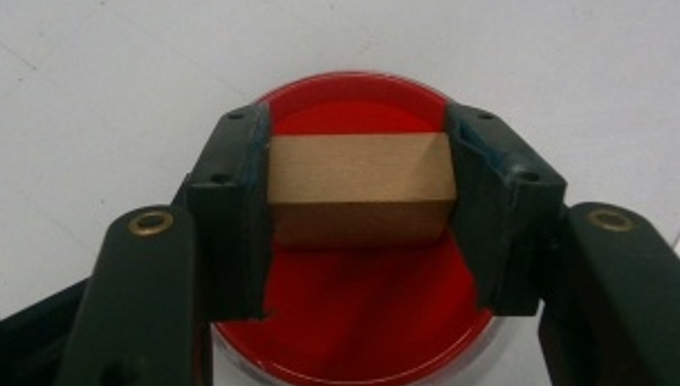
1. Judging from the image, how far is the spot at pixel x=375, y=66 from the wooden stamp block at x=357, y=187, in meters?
0.067 meters
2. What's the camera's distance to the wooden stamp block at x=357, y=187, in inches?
3.3 inches
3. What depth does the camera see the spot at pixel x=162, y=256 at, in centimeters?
6.3 centimeters
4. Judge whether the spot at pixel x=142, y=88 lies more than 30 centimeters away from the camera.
no
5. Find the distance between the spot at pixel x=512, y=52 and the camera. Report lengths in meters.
0.139 meters
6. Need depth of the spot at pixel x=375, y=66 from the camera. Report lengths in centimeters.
14.1 centimeters
